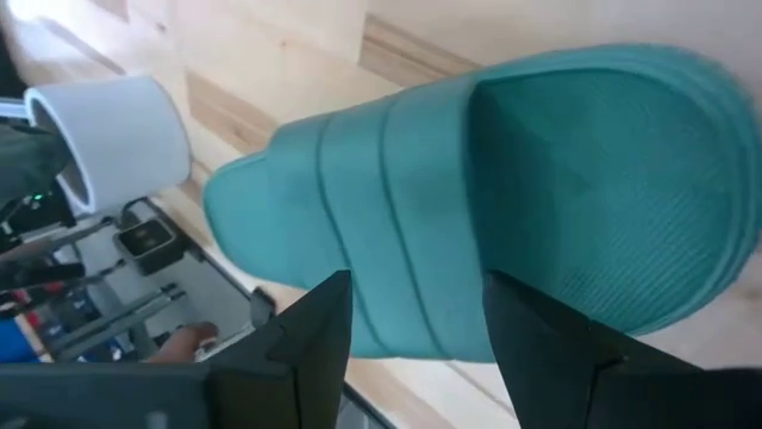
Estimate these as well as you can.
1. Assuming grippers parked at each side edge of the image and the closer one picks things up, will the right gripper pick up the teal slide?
Yes
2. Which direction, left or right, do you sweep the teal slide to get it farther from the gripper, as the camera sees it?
Right
